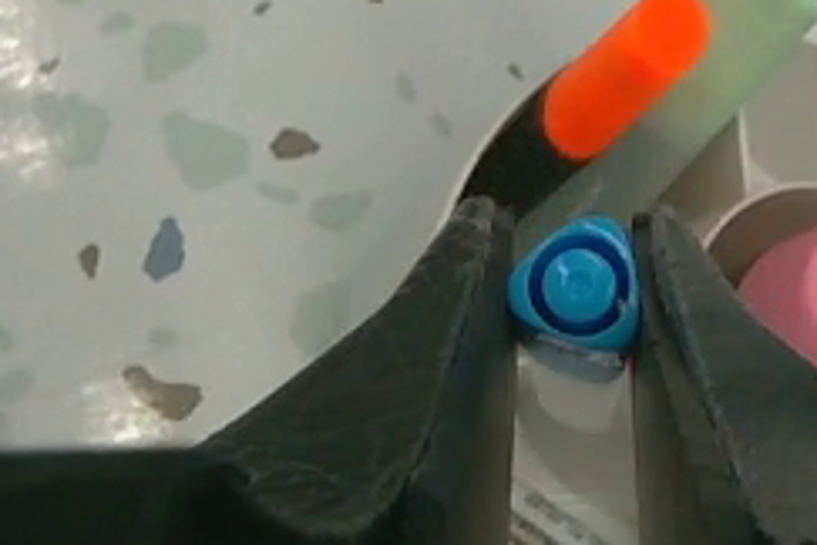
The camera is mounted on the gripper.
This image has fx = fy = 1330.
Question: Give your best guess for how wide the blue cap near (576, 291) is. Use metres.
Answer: 0.012 metres

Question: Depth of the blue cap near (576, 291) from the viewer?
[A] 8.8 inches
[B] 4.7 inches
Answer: B

